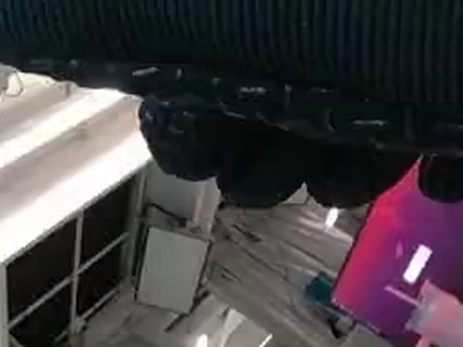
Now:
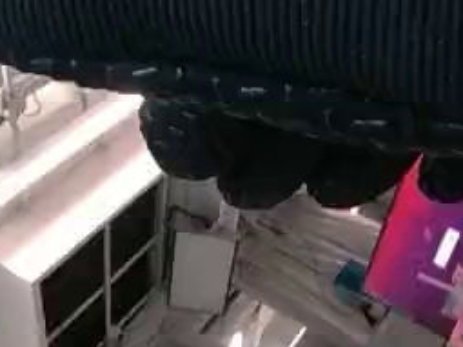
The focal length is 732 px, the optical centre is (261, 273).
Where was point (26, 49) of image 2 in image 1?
on the gripper
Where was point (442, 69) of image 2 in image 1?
on the gripper
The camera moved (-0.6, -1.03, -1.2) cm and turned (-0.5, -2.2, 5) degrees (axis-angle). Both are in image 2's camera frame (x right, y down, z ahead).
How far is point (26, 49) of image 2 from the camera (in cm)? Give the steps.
In image 1: it moves with the camera, so can't triangulate
Depth by eye ≈ 8.5 cm
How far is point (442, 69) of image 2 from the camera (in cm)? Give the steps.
In image 1: it moves with the camera, so can't triangulate
Depth by eye ≈ 6.7 cm
